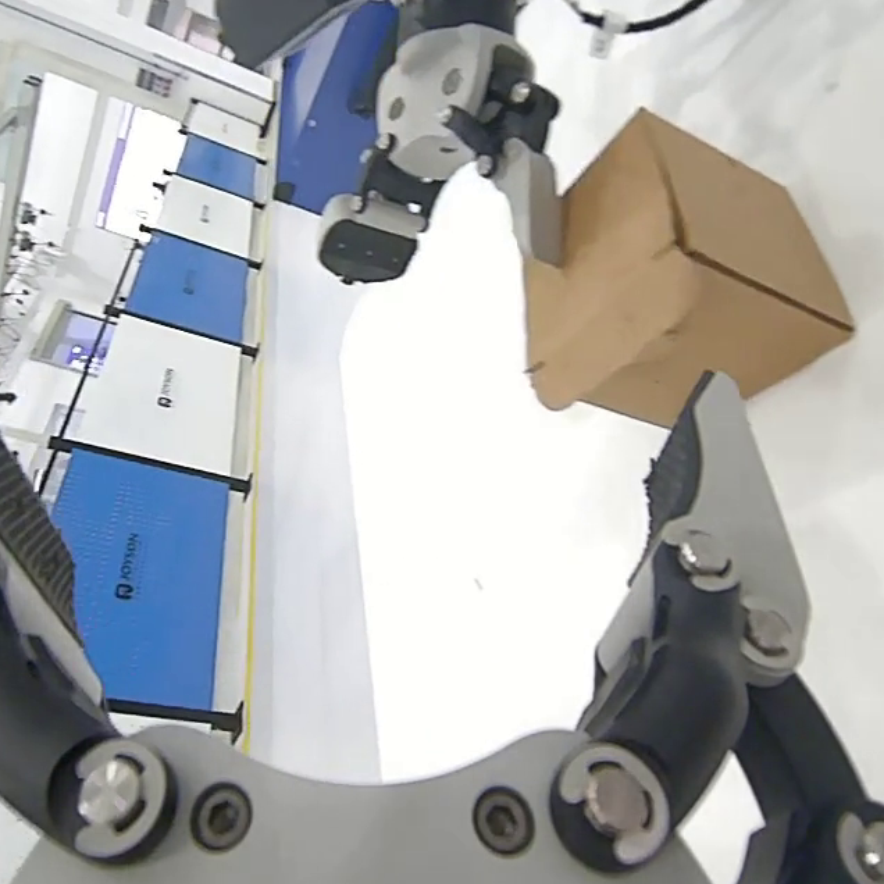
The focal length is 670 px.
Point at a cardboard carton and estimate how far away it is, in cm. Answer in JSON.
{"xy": [695, 264], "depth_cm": 20.9}
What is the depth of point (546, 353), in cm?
26.3
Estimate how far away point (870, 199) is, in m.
0.239
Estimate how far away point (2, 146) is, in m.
6.693
